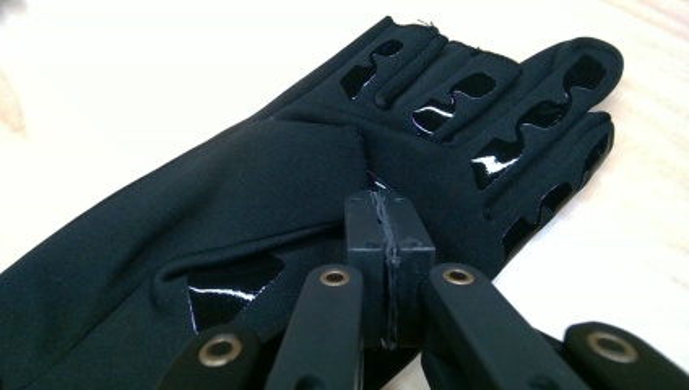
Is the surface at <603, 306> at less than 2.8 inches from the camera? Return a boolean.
false
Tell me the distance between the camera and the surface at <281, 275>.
Estimated at 3.8 inches.
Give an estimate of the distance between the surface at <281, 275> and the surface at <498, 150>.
Looks like 3.0 inches.
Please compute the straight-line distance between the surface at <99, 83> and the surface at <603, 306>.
Around 8.0 inches.
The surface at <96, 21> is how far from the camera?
I'd say 6.5 inches.
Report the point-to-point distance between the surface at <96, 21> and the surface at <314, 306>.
About 7.2 inches apart.
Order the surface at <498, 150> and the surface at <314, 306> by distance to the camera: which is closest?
The surface at <314, 306>, I think.
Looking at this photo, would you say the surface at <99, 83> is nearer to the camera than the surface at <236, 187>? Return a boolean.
false
